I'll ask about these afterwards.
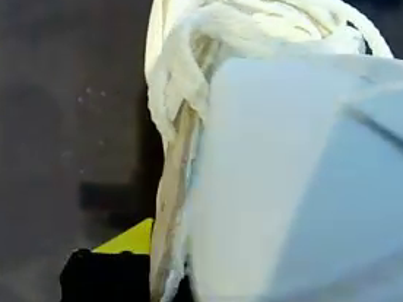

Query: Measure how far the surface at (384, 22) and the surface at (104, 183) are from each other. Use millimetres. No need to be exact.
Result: 224 millimeters
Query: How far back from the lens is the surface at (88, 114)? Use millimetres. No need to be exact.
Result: 182 millimeters
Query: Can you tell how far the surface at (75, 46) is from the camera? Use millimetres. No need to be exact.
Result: 181 millimeters
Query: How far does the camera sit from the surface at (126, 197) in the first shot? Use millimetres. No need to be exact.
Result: 183 millimeters
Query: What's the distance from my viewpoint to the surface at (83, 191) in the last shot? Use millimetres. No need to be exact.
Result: 183 millimeters
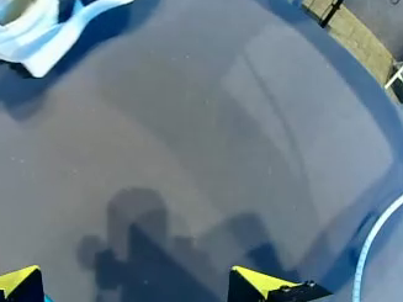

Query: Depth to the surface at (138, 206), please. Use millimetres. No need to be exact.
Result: 289 millimeters
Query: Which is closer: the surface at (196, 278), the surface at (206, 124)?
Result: the surface at (196, 278)
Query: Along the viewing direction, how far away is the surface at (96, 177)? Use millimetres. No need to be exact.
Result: 289 millimeters
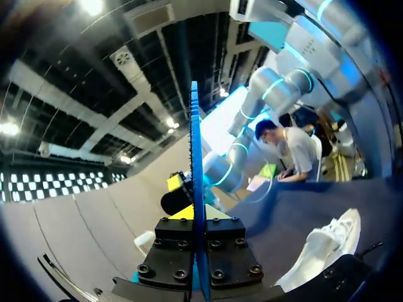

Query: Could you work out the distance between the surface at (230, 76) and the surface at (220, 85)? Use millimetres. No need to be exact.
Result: 714 millimeters
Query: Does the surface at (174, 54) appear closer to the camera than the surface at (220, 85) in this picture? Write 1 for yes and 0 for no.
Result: 1
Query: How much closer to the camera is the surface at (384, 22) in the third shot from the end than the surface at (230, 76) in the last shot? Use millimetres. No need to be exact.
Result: 5639 millimeters
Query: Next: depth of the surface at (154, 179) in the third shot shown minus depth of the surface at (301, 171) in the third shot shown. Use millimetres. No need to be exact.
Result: 1726 millimeters
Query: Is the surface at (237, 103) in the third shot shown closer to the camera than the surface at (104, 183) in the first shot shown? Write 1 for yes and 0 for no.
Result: 0
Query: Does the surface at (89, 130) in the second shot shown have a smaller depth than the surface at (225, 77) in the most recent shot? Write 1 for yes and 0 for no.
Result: 1
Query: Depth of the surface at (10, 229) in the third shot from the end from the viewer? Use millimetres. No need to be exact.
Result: 182 millimeters
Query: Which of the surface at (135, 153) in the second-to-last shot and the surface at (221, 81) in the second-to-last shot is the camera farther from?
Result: the surface at (221, 81) in the second-to-last shot
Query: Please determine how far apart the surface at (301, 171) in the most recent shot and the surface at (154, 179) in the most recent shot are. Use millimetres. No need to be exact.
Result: 2470 millimeters
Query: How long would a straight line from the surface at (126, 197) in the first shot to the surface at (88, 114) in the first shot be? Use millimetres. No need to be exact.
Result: 57 millimeters
